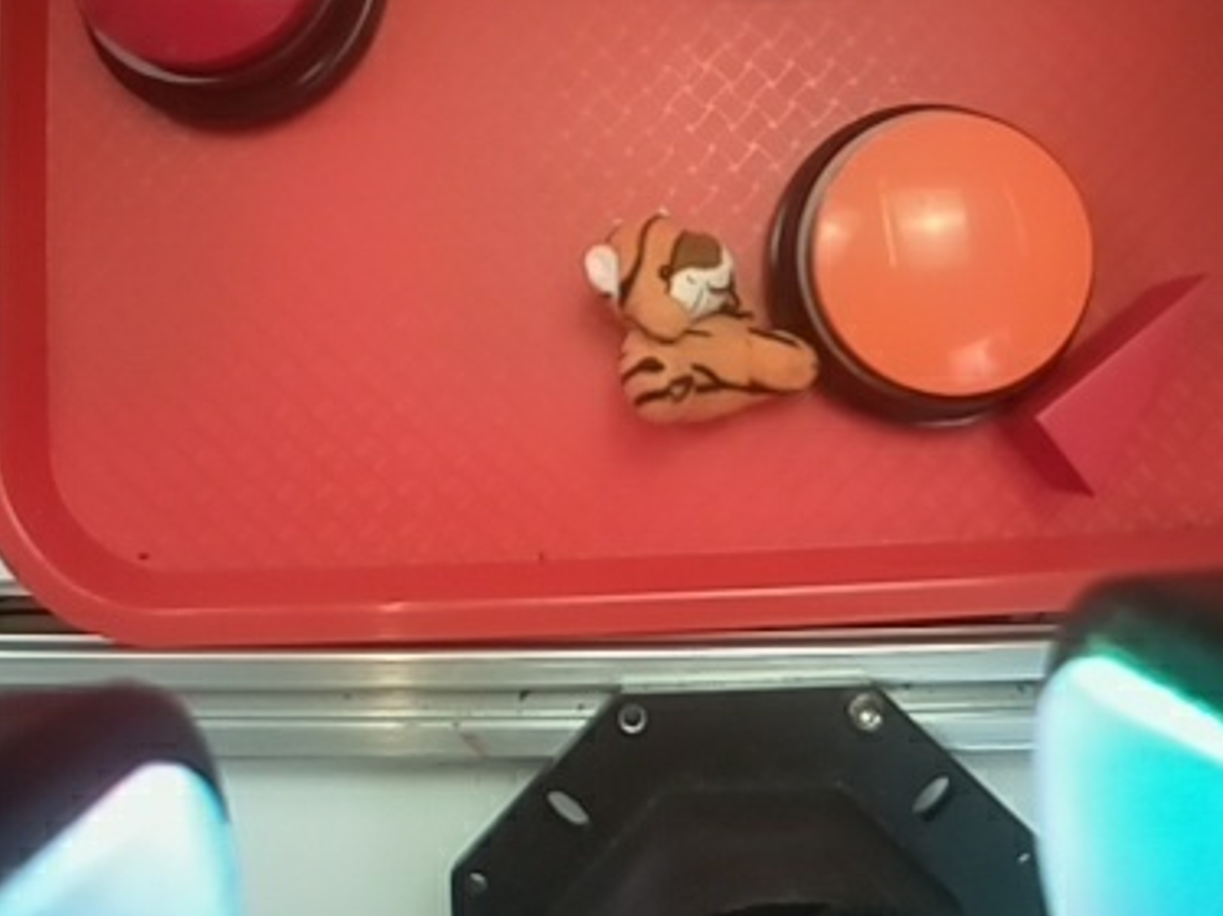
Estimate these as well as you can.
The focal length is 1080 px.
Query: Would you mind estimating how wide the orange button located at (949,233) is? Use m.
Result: About 0.073 m.
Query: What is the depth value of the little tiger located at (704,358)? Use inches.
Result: About 10.8 in.
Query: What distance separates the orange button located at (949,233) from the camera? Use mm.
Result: About 270 mm.
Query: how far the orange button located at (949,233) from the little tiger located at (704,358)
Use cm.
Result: About 6.9 cm.
